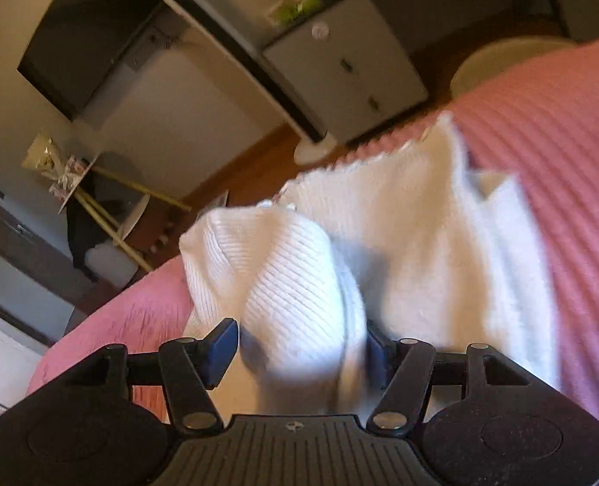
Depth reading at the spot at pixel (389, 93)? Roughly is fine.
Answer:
Around 40 in
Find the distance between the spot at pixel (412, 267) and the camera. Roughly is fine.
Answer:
Around 5 in
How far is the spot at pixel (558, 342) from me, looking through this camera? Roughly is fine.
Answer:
Around 3 in
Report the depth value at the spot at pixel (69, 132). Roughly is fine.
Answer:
Around 60 in
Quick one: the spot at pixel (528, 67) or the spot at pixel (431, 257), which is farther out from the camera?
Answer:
The spot at pixel (528, 67)
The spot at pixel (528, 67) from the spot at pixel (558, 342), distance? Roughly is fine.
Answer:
Around 7 in
